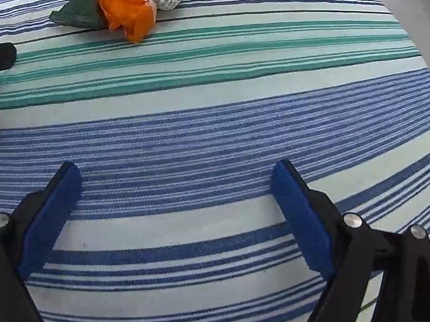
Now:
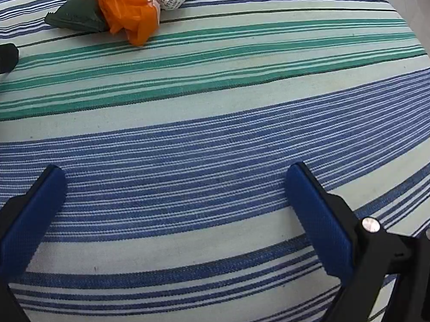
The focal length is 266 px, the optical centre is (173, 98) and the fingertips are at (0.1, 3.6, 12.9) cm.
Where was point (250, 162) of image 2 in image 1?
[235, 149]
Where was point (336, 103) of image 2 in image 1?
[323, 99]
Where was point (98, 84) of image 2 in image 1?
[95, 77]
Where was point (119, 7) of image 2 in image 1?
[118, 6]
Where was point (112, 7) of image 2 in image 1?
[111, 6]
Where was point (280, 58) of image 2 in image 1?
[270, 56]
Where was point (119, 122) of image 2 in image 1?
[114, 111]
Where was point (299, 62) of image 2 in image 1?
[289, 60]
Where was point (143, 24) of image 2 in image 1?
[139, 22]
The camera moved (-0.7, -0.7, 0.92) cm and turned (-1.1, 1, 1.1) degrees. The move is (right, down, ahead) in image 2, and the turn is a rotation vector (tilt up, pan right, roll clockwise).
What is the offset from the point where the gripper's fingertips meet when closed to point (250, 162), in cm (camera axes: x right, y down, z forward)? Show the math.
Same point in image 1: (235, 149)
Lens distortion: too large to triangulate
Depth ≈ 11.4 cm
Right of the camera ≈ 3.5 cm
Down from the camera ≈ 2.9 cm
Offset = (right, down, depth) - fingertips = (3.5, 2.9, 11.4) - (0.1, 3.6, 12.9) = (3.4, -0.7, -1.5) cm
Between the fingers? maybe
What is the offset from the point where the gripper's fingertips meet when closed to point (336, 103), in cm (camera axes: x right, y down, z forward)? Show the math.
Same point in image 1: (323, 99)
Lens distortion: too large to triangulate
Depth ≈ 13.1 cm
Right of the camera ≈ 9.3 cm
Down from the camera ≈ 0.3 cm
Offset = (right, down, depth) - fingertips = (9.3, 0.3, 13.1) - (0.1, 3.6, 12.9) = (9.2, -3.3, 0.2) cm
Between the fingers? no
